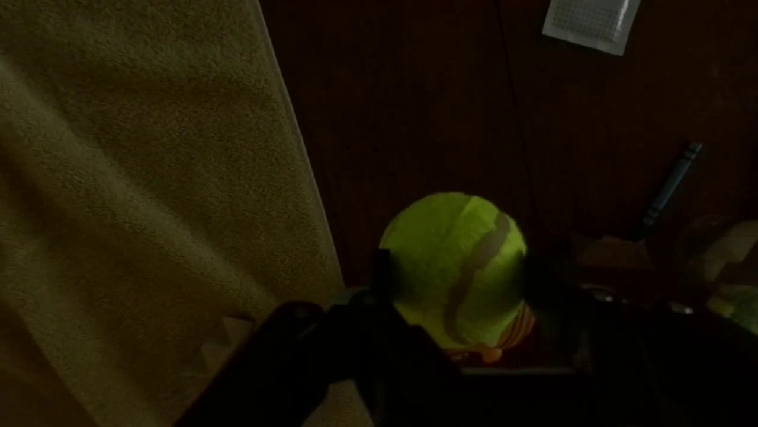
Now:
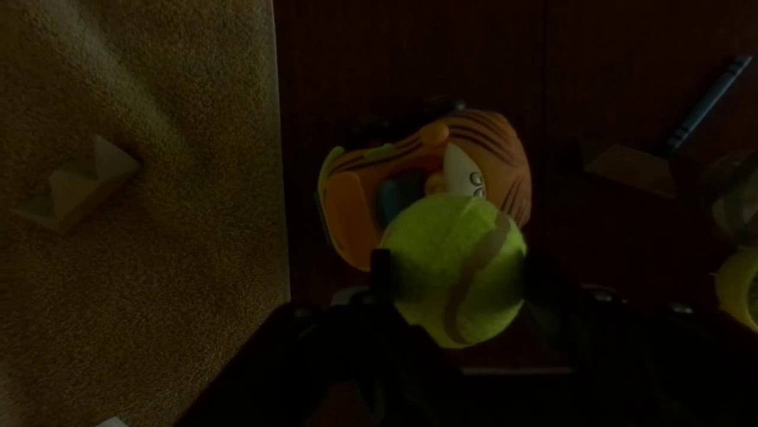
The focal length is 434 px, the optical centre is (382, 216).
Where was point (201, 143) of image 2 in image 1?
[290, 299]
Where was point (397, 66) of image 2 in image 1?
hidden
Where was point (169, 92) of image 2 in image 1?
[261, 271]
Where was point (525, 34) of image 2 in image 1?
[511, 167]
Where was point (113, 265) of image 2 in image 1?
hidden
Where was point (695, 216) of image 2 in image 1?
[677, 269]
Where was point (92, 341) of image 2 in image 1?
out of view
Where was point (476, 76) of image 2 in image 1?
hidden
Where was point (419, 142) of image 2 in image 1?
hidden
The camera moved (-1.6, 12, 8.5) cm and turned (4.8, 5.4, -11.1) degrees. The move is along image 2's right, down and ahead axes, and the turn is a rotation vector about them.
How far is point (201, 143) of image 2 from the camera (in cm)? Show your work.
Same point in image 1: (290, 299)
Lens distortion: small
Corrected for the turn = (290, 299) rotated by (-4.8, -5.4, 11.1) degrees = (226, 316)
Parallax in y = 316 - 143 = 173 px
Pixels from centre = 316 - 216 = 100 px
Depth = (focal length * move down - pixels from centre * move ahead) / parallax = (434 * 12 - 100 * 8.5) / 173 = (5208 - 850) / 173 = 4358 / 173 = 25.2 cm
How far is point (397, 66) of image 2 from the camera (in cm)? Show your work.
Same point in image 1: hidden, so can't triangulate
Depth: about 26.5 cm
